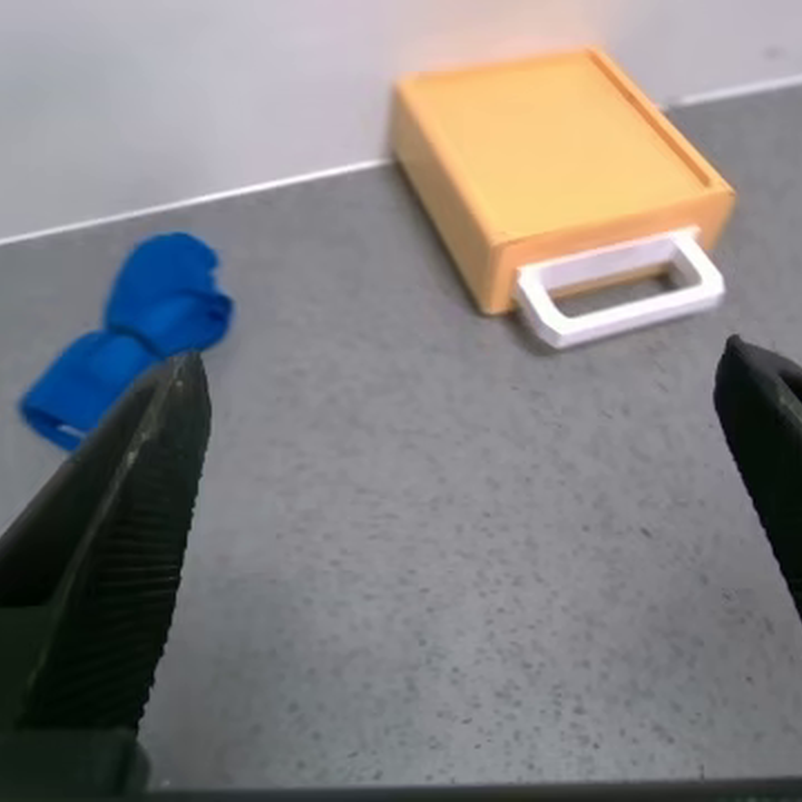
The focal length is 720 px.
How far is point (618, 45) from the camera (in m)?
0.648
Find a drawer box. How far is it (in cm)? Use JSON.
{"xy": [575, 197], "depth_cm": 52.5}
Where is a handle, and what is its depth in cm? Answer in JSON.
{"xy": [673, 246], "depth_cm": 54.0}
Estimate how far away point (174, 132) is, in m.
0.562
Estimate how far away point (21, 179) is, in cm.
54.7
